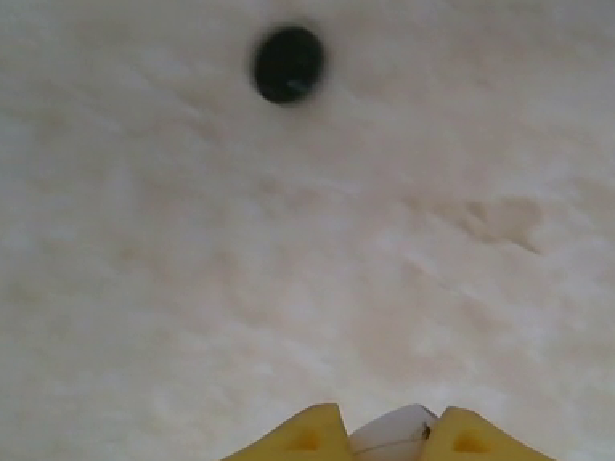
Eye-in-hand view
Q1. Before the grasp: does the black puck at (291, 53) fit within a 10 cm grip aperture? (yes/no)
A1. Yes

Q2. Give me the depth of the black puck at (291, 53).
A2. 37.6 cm

